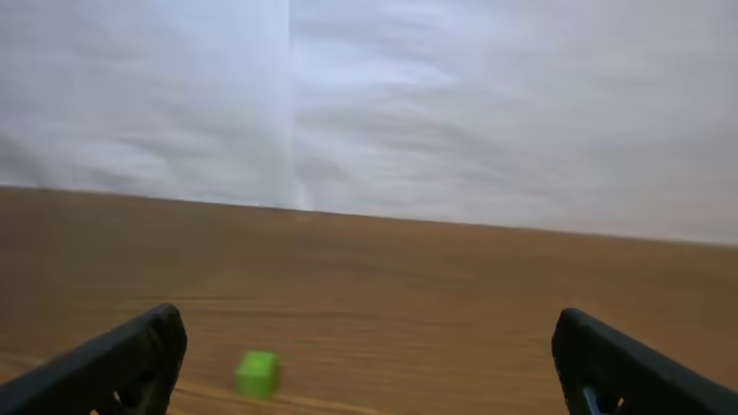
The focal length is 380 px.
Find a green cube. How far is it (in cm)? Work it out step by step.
Location: (257, 369)
Opposite edges: (236, 375), (276, 375)
Size in the image = 276 − 236 = 40 px
Real size ≈ 3.3 cm
Distance = focal length × real size ÷ size in the image = 380 × 3.3 ÷ 40 = 31.4 cm
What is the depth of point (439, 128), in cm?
59.2
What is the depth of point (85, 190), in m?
0.747
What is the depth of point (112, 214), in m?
0.651
